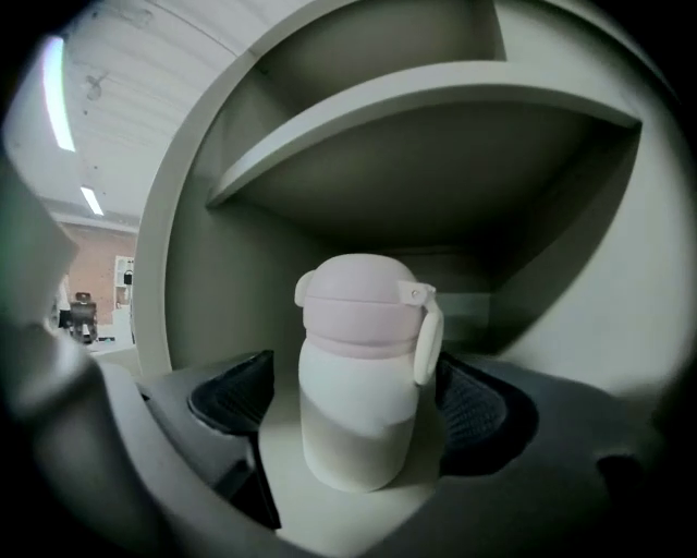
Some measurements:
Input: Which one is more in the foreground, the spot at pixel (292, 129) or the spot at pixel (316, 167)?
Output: The spot at pixel (292, 129).
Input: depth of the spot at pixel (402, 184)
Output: 11.9 centimeters.
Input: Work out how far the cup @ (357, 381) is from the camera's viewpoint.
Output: 6.0 centimeters.
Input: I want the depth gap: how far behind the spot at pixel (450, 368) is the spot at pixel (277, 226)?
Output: 14.0 centimeters.
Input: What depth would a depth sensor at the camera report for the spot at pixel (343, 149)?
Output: 8.3 centimeters.
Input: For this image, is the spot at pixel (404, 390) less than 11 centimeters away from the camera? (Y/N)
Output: Y.
